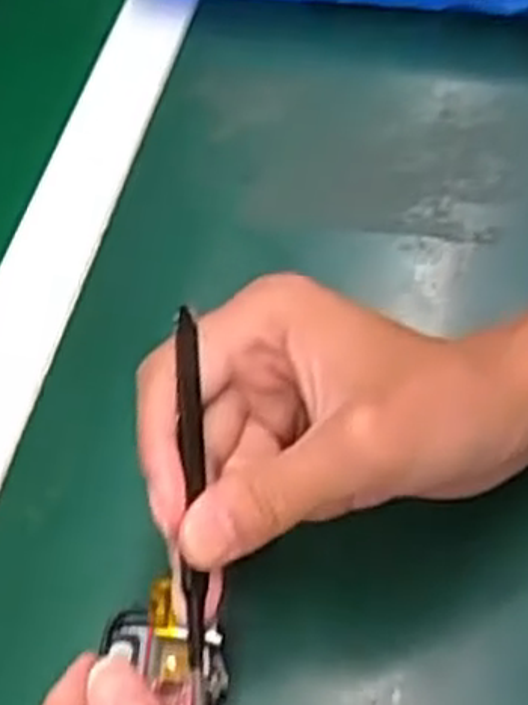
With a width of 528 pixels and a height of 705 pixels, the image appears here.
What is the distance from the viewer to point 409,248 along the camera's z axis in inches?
18.69

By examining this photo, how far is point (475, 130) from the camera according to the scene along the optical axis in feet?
1.678

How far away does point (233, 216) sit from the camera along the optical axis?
0.481m

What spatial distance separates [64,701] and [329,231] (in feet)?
0.798

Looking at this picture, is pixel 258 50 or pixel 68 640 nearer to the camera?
pixel 68 640

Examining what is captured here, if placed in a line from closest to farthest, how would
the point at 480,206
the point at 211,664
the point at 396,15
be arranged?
1. the point at 211,664
2. the point at 480,206
3. the point at 396,15

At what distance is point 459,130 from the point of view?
1.686 feet

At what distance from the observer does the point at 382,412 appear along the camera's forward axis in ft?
1.059

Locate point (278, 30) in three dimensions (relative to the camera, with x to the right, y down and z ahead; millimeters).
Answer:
(8, -179, 584)

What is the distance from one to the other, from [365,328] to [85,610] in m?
0.143

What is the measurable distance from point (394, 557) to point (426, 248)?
0.147 meters

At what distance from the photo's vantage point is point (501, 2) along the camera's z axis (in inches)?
21.65

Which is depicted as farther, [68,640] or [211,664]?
[68,640]

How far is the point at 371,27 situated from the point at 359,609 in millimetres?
329

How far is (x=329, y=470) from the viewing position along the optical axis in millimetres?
318

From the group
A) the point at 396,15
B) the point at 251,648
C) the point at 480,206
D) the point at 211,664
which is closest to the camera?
the point at 211,664

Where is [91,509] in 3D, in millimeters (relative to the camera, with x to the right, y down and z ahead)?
(-65, 59, 404)

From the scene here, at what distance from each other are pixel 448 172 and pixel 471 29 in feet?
0.361

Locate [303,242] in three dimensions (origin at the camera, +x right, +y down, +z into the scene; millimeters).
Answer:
(17, -49, 474)

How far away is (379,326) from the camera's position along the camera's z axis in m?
0.346

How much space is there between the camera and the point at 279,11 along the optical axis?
586mm

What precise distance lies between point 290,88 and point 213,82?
0.040 metres

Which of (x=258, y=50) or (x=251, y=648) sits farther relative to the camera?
(x=258, y=50)
